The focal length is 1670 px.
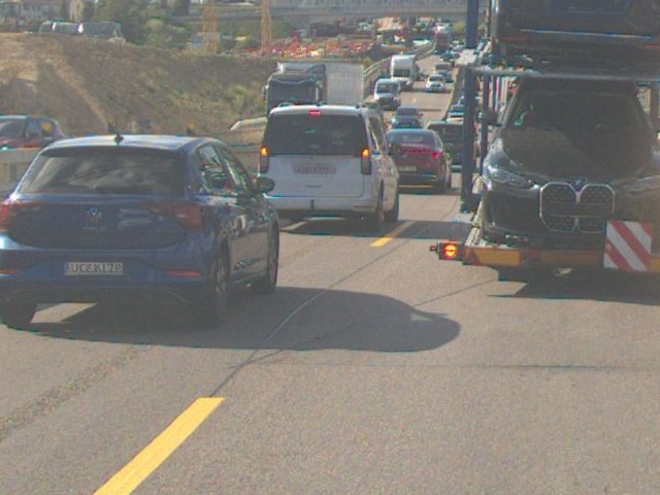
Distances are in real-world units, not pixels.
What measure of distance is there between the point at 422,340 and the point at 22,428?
14.2 ft

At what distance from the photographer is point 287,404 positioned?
31.5 feet

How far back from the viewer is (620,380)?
10507 mm

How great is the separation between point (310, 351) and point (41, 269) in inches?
83.8

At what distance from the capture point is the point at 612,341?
1245 centimetres

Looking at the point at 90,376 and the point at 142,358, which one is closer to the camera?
the point at 90,376

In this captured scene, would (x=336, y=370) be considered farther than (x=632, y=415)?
Yes

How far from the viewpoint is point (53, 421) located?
9.31 meters

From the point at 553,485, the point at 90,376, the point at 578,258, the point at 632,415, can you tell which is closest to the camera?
the point at 553,485

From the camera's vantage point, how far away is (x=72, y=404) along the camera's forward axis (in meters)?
9.91

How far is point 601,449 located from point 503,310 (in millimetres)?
6482

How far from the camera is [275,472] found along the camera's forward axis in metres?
7.78

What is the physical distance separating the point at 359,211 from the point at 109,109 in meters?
58.0

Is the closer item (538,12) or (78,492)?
(78,492)

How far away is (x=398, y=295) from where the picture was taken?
15.9 metres

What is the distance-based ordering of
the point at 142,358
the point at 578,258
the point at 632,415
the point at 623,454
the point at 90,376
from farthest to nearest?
1. the point at 578,258
2. the point at 142,358
3. the point at 90,376
4. the point at 632,415
5. the point at 623,454

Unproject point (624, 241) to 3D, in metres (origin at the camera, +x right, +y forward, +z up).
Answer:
(2.67, 15.04, 0.04)

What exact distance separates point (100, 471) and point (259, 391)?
2.32 metres

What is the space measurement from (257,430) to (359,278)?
883 centimetres

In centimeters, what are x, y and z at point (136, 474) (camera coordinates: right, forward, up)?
(-86, 782, -97)

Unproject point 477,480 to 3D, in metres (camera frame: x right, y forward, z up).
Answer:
(0.66, 7.52, -0.99)

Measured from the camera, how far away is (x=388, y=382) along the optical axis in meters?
10.6

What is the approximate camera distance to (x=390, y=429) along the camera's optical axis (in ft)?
29.2
